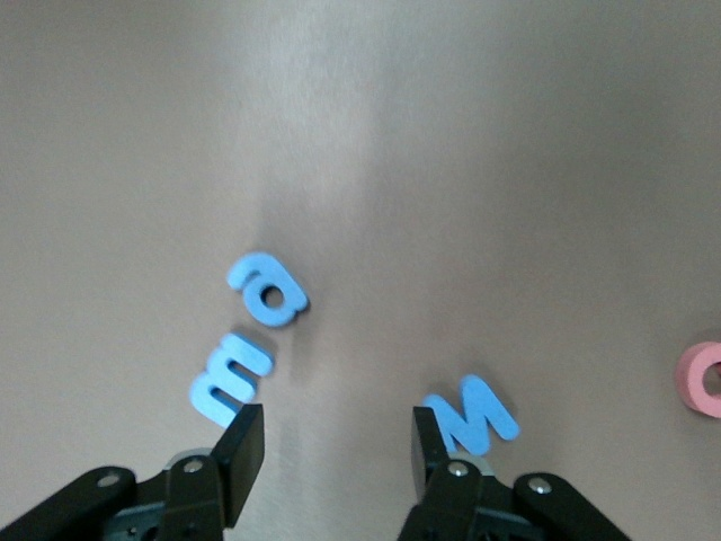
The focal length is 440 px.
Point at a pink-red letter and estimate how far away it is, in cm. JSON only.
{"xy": [701, 378], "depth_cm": 19.0}
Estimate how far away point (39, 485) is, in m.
0.193
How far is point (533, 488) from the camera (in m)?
0.104
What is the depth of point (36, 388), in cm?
19.3
